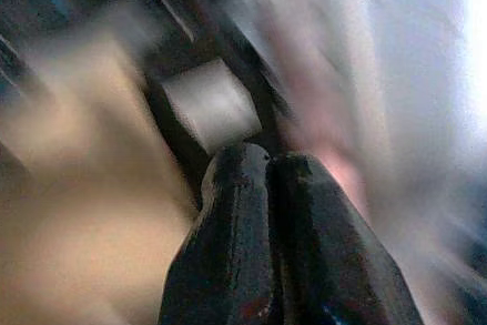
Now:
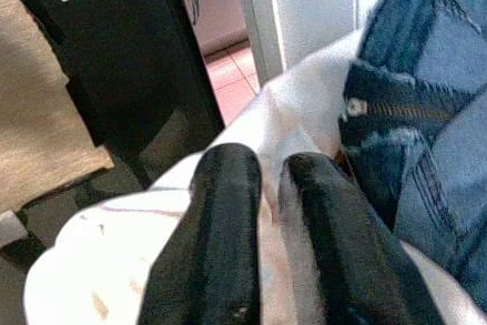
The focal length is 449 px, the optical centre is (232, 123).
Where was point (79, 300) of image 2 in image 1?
out of view
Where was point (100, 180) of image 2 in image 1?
hidden
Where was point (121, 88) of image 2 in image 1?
hidden
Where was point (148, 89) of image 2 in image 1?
hidden
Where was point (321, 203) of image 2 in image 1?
on the gripper
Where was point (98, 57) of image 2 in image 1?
hidden
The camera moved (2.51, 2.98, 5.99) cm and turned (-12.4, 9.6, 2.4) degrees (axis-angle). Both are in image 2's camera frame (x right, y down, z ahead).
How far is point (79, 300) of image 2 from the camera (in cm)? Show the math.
In image 1: out of view, so can't triangulate
Depth ≈ 17.4 cm
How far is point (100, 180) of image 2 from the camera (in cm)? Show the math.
In image 1: hidden, so can't triangulate
Depth ≈ 53.0 cm
